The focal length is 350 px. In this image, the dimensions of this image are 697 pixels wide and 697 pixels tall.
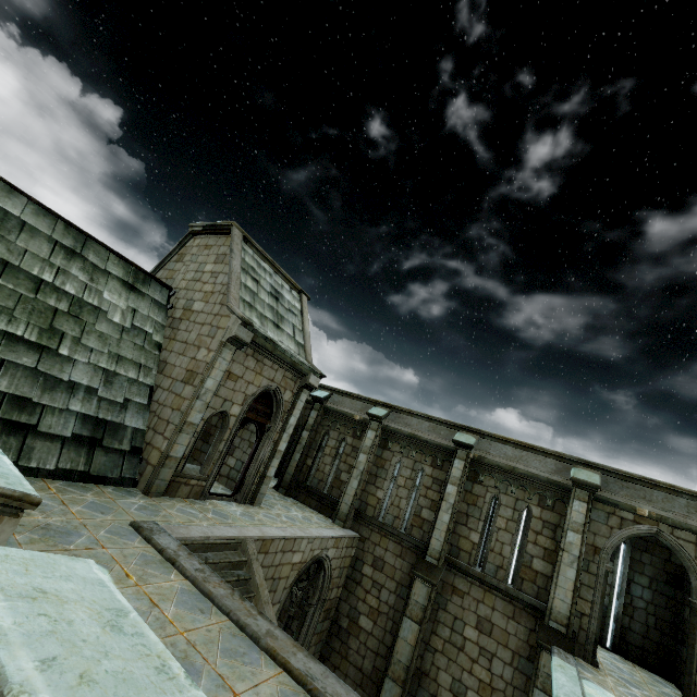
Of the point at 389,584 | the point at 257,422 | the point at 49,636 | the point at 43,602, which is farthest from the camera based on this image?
the point at 389,584

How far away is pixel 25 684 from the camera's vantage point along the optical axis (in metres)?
0.99

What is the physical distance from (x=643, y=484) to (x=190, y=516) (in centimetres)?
1268

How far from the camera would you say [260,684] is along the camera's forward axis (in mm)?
3938

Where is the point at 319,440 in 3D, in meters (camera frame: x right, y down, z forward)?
(-1.33, 4.25, 16.11)

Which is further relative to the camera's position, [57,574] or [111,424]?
[111,424]

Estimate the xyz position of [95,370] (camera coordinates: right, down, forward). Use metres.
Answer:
(-6.34, 0.56, 8.73)

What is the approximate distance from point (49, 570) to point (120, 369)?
9.10 metres

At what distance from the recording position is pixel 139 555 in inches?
221

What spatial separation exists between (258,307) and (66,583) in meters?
10.3

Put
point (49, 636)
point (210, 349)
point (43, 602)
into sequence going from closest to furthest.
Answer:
point (49, 636) < point (43, 602) < point (210, 349)

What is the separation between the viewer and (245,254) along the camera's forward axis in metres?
12.0

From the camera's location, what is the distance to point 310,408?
16.6m

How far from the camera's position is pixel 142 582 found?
4.94m

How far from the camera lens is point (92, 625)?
1.38 metres

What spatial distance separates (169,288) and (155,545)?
27.8 feet

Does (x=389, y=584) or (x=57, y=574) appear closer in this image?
(x=57, y=574)

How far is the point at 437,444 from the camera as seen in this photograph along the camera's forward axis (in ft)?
43.9

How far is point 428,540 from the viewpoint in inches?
473

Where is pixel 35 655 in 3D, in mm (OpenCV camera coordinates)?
(-989, 968, 1101)

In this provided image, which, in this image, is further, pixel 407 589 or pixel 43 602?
pixel 407 589

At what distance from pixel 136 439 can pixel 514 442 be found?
38.9ft

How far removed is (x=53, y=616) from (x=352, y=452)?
564 inches
